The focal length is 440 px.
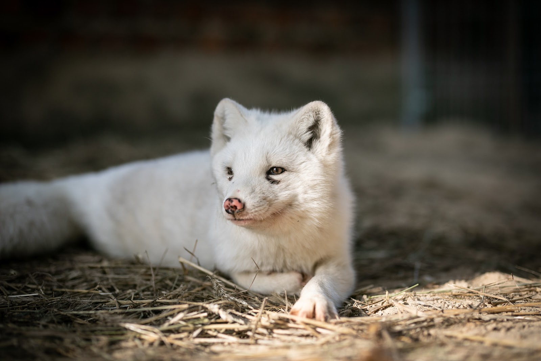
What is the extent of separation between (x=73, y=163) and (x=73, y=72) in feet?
6.31

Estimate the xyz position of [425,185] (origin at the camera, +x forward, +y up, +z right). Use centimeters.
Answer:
(568, -6, 202)

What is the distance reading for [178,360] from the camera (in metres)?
1.74

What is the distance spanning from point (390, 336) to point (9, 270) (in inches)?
95.4

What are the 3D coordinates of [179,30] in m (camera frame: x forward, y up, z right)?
(7.13, 2.45, -1.50)

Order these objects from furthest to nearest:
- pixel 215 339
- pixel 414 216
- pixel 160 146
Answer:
pixel 160 146 > pixel 414 216 > pixel 215 339

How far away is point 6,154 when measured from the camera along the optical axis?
17.2ft

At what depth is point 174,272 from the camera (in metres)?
2.91

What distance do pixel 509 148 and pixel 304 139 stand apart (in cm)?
631

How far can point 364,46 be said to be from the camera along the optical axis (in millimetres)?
8602

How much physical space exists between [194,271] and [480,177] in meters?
4.58

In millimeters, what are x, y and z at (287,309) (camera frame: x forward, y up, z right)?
(2260, -666, 90)

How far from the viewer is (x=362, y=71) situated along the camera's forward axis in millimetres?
8625

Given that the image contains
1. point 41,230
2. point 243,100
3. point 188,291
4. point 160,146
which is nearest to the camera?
point 188,291

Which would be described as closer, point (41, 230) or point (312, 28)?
point (41, 230)

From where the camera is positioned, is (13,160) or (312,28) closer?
(13,160)

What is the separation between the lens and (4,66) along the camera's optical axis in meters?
5.99

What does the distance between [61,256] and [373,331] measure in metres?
2.41

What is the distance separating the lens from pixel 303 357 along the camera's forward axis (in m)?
1.72

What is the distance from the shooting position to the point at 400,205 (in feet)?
16.0

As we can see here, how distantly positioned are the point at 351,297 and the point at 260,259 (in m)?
0.57

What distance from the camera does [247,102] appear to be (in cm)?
755
